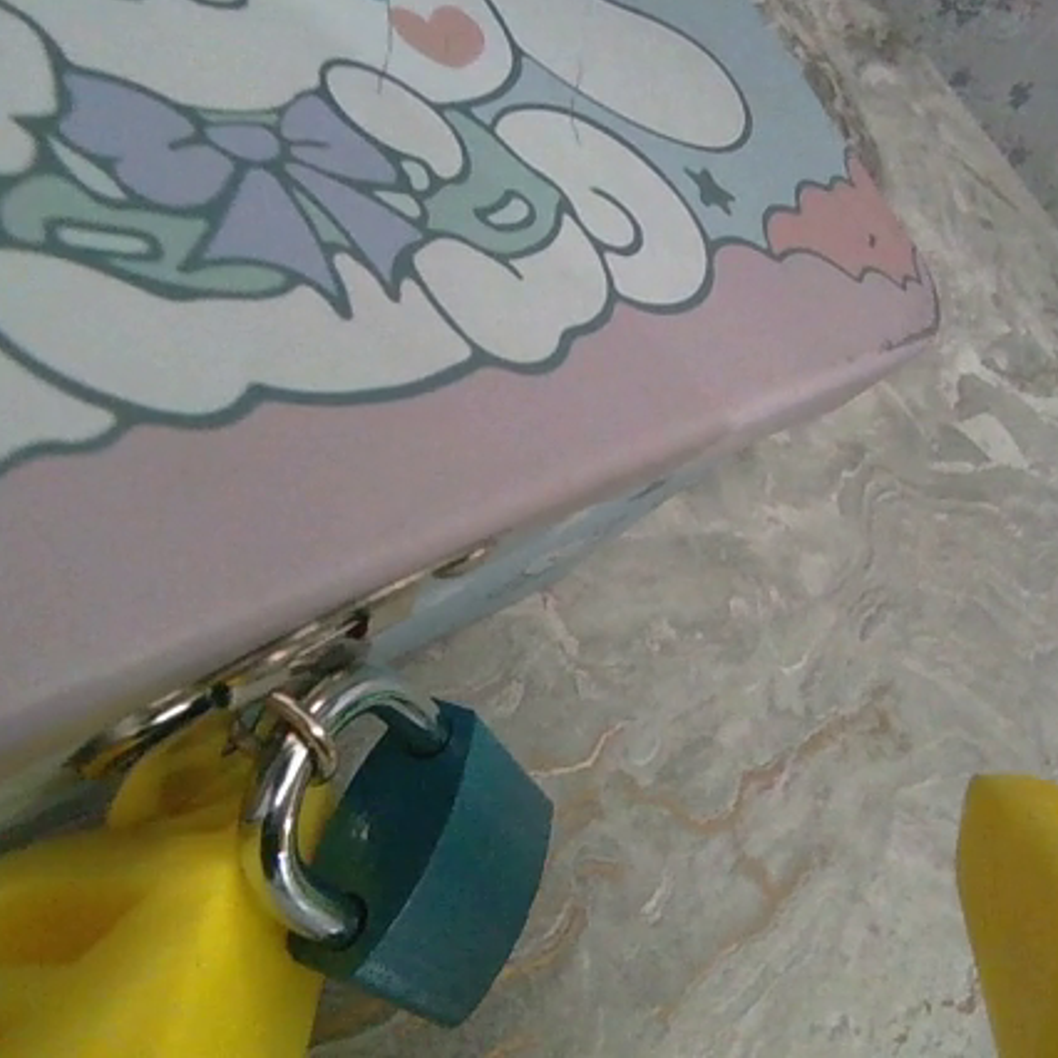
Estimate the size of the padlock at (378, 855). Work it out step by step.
Physical size ≈ 2.5 cm
Endpoints: (323, 973), (450, 703)
Apparent size = √((450 - 323)² + (973 - 703)²) = 298 px
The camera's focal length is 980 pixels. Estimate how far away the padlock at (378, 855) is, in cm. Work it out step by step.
Depth = focal length · physical size / apparent size = 980 · 2.5 / 298 = 8.2 cm
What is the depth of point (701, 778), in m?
0.156
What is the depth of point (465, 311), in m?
0.063
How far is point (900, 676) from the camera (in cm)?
20.5
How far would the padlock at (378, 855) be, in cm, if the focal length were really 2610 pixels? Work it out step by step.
Depth = focal length · physical size / apparent size = 2610 · 2.5 / 298 = 21.9 cm
